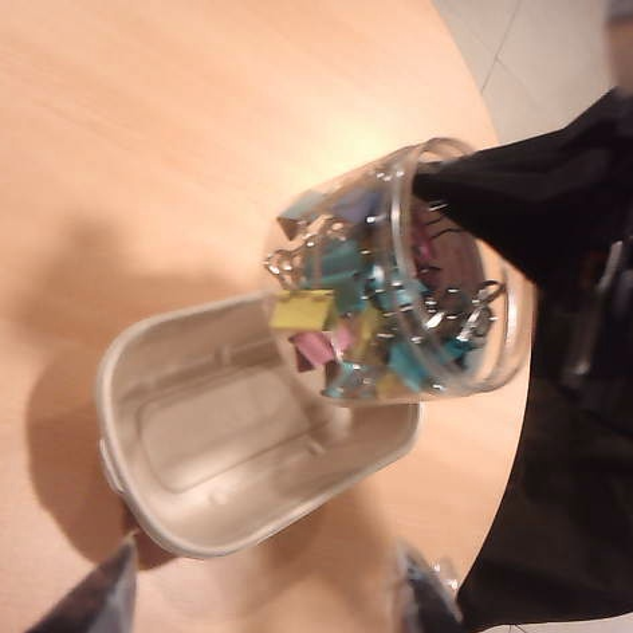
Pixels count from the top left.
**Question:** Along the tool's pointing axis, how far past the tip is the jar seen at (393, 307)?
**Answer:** 12.0 centimeters

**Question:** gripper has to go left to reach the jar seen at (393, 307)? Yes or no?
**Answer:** no

